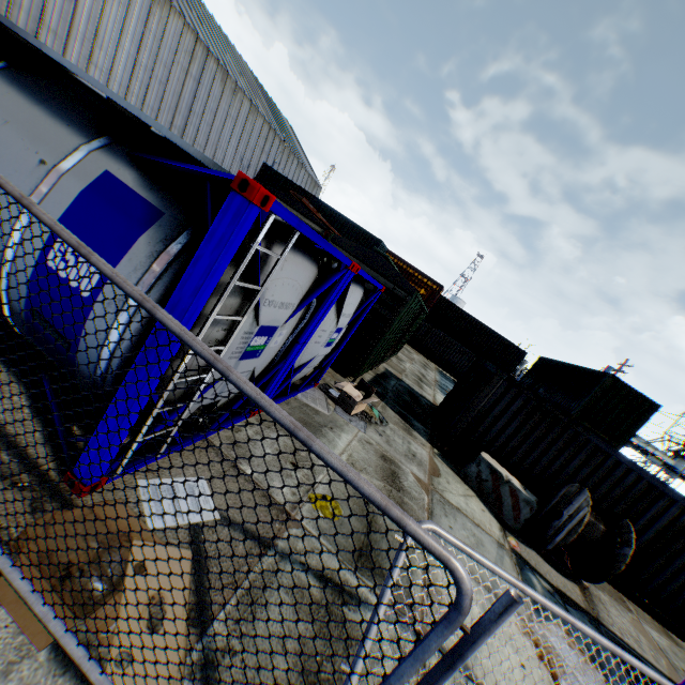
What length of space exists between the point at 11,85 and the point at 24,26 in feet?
86.7

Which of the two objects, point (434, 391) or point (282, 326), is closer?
point (282, 326)

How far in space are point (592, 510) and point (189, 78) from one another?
3927 centimetres

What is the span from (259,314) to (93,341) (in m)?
1.47

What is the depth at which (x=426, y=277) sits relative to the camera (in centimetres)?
2773

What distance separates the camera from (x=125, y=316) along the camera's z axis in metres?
2.80

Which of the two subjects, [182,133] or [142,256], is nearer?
[142,256]

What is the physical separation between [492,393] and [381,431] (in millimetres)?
3571

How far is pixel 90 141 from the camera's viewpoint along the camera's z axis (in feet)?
10.4

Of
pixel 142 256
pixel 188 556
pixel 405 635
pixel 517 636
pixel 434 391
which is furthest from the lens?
pixel 434 391

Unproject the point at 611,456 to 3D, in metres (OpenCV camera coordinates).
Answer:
(7.15, 3.03, 9.09)

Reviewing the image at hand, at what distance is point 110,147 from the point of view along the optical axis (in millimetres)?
3170

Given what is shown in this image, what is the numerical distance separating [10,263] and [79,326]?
3.31 feet

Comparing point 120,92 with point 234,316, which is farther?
point 120,92

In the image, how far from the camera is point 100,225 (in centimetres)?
290

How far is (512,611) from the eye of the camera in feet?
4.45

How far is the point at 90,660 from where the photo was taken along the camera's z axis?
201cm

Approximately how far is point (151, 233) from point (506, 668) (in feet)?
20.7

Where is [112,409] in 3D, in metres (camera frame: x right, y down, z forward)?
(-1.90, 0.55, 2.83)

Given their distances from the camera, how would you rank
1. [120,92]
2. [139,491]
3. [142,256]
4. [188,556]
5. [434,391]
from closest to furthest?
[142,256]
[188,556]
[139,491]
[434,391]
[120,92]

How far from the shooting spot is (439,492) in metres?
7.64

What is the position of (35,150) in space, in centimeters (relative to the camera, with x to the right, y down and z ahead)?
(-279, -175, 312)

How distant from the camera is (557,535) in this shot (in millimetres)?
7945
